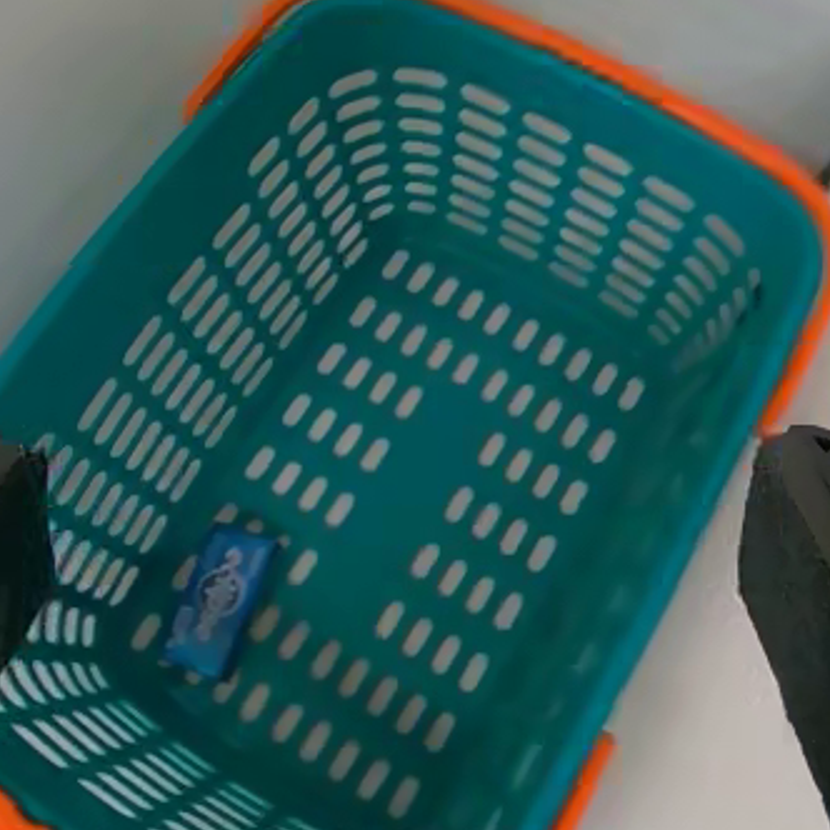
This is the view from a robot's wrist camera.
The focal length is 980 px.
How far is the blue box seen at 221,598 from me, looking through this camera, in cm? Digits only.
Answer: 51.7
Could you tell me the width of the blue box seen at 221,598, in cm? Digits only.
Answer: 3.8
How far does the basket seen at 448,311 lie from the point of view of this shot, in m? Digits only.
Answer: 0.599
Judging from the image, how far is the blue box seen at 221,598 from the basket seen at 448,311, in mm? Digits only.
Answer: 214
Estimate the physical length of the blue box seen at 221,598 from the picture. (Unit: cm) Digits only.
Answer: 7.6
